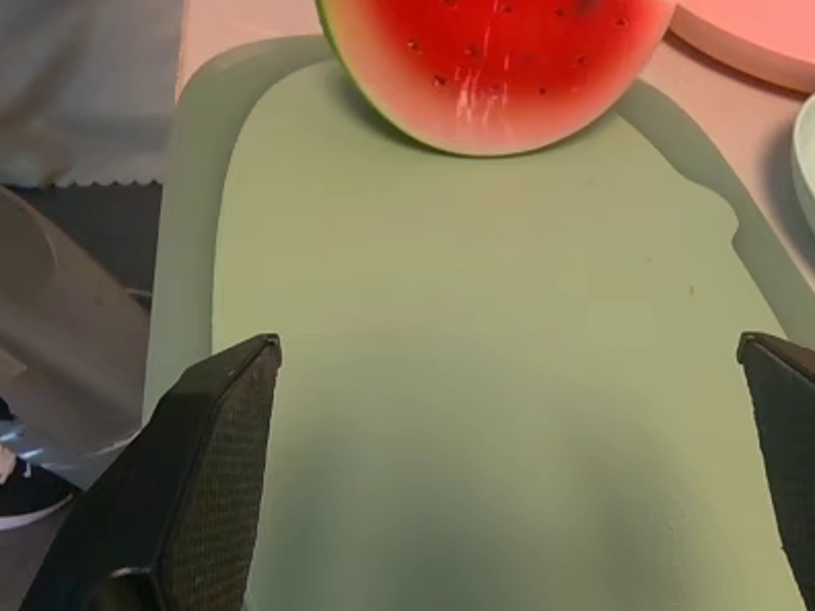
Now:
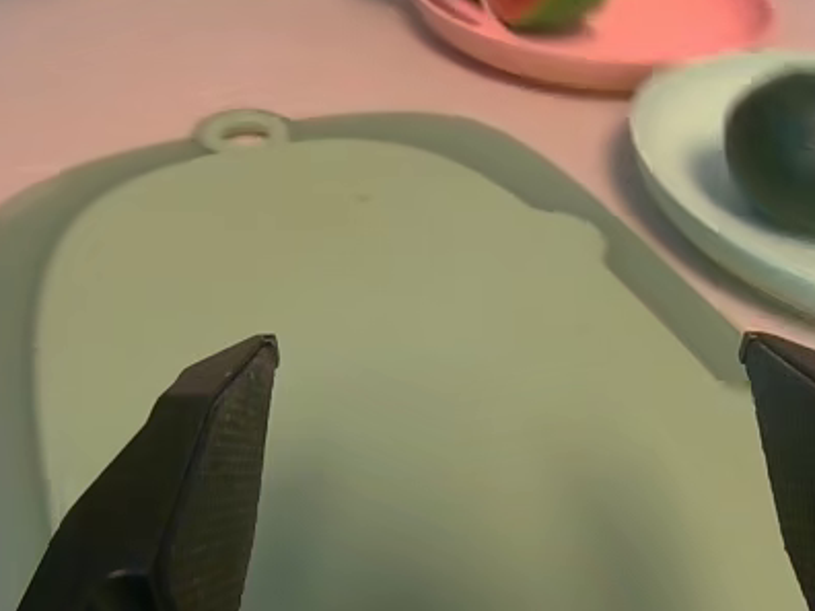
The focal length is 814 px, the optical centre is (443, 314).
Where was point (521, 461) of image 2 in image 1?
[610, 394]
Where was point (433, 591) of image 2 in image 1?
[507, 473]
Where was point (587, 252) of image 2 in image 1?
[719, 231]
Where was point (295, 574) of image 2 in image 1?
[399, 427]
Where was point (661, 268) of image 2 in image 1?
[786, 266]
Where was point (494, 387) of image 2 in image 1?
[603, 327]
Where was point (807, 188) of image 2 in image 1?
out of view
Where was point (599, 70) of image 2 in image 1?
[785, 67]
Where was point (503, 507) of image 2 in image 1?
[584, 425]
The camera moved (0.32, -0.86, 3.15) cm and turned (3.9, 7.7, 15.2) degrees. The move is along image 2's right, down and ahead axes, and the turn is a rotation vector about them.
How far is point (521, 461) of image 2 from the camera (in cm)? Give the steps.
In image 1: (610, 394)
Lens distortion: small
Without the rotation = (610, 394) rotated by (-3.9, -7.7, -15.2) degrees = (522, 416)
Shift in y = 416 - 461 = -45 px
Pixels from centre = 416 - 314 = 102 px
Depth = (focal length * move down - pixels from centre * move ahead) / shift = (814 * (-0.86) - 102 * 3.15) / (-45) = (-700.04 - 321.3) / (-45) = -1021.34 / (-45) = 22.7 cm
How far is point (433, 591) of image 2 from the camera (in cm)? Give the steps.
In image 1: (507, 473)
Lens distortion: small
Without the rotation = (507, 473) rotated by (-3.9, -7.7, -15.2) degrees = (446, 522)
Shift in y = 522 - 591 = -69 px
Pixels from centre = 522 - 314 = 208 px
Depth = (focal length * move down - pixels from centre * move ahead) / shift = (814 * (-0.86) - 208 * 3.15) / (-69) = (-700.04 - 655.2) / (-69) = -1355.24 / (-69) = 19.6 cm
